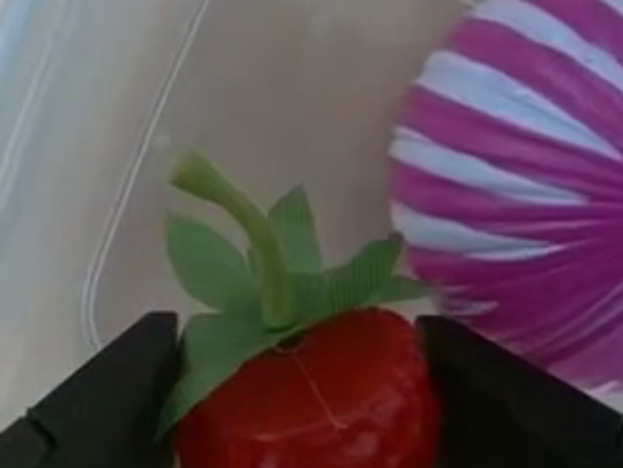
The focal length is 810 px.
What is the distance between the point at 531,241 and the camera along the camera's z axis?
104mm

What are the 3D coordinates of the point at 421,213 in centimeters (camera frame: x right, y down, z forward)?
(1.4, -0.3, 10.7)

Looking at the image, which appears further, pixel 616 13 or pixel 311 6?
pixel 311 6

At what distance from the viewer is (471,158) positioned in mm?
105

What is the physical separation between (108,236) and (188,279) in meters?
0.03

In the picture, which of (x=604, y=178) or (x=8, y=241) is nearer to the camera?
(x=604, y=178)

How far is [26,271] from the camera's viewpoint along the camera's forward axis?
5.06 inches

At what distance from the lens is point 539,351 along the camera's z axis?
0.11m

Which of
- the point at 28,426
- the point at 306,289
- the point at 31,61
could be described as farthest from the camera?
the point at 31,61

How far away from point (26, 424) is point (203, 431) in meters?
0.02

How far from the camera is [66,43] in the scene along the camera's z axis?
0.12 metres

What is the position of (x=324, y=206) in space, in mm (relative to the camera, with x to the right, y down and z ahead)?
(2, -4, 133)

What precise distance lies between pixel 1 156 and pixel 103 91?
0.064 feet

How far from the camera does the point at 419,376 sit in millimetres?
91

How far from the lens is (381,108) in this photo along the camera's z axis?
0.13m

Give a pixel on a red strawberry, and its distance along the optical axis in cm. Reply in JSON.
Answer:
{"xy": [308, 429], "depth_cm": 8.6}

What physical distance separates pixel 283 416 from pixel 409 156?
0.04 m

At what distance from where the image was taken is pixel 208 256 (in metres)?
0.10
